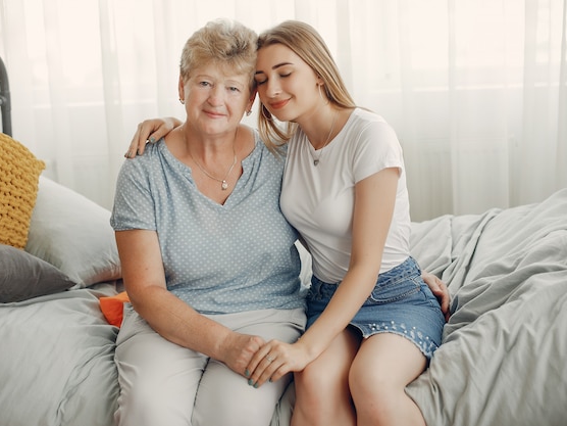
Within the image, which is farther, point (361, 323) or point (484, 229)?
point (484, 229)

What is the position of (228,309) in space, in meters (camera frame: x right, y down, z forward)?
(-0.13, 0.23, 1.85)

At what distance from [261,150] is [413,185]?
1.44 m

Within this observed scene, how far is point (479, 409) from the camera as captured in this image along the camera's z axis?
5.09 feet

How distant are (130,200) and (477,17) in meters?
1.88

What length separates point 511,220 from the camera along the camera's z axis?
2.40 m

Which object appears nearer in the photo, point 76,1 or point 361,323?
point 361,323

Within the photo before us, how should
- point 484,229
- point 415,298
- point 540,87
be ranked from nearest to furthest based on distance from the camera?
point 415,298, point 484,229, point 540,87

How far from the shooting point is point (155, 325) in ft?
5.77

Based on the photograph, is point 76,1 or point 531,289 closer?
point 531,289

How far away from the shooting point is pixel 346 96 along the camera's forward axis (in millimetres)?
1945

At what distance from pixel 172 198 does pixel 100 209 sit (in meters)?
0.78

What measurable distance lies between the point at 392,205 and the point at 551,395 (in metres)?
0.53

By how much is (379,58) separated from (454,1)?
0.37m

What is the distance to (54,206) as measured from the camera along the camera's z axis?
2.39 metres

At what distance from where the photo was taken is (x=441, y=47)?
10.4 ft

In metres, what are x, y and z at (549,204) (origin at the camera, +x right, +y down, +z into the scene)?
(0.81, -0.02, 2.34)

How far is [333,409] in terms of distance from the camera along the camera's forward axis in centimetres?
159

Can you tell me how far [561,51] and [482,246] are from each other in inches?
45.9

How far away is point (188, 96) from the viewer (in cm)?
186

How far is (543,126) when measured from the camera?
3.14m

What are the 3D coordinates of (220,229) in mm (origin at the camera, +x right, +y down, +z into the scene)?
(-152, 40, 1865)

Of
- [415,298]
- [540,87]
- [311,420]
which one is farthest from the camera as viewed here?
[540,87]
